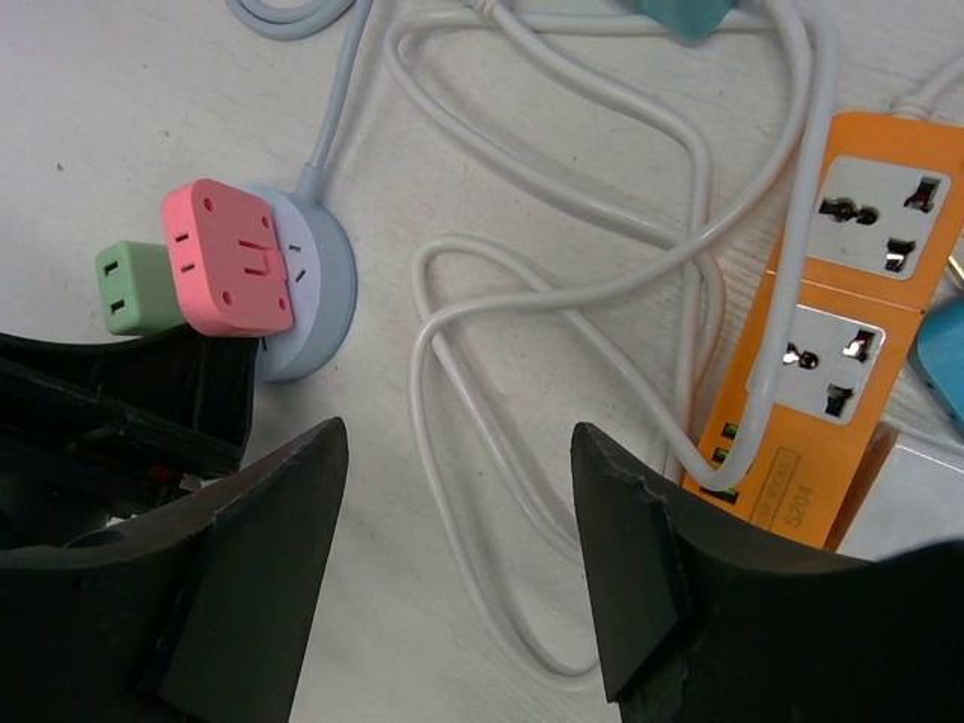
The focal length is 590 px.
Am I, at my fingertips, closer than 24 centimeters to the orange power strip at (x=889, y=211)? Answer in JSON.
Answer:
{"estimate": true}
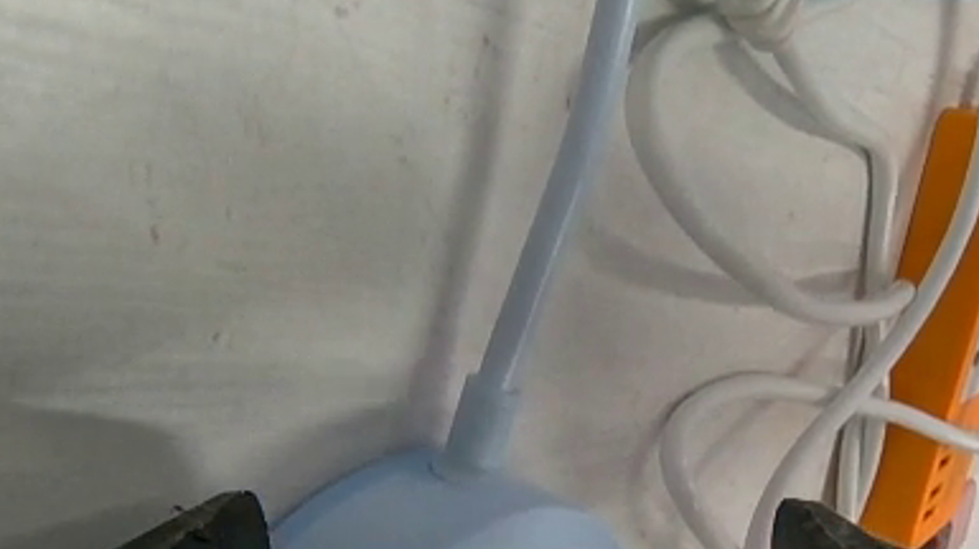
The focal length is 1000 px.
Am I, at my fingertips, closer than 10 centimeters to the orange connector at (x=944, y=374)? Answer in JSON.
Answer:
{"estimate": false}
